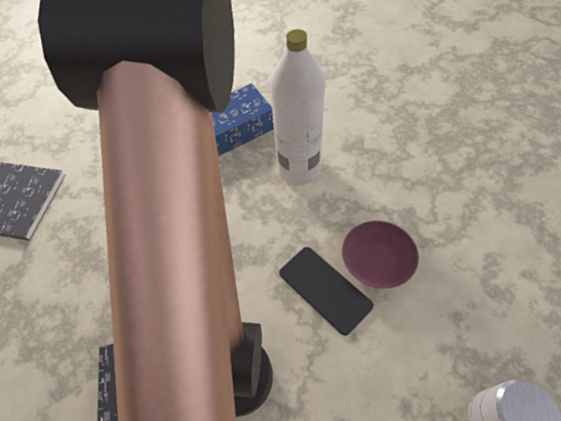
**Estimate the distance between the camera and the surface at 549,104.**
around 35.7 inches

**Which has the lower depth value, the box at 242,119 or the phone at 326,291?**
the phone

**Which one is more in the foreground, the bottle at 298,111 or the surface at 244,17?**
the bottle at 298,111

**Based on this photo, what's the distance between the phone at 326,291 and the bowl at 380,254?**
around 4.7 inches

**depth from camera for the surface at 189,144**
around 9.3 inches

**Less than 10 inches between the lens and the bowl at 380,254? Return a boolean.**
false

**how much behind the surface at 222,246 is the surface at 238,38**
around 28.4 inches

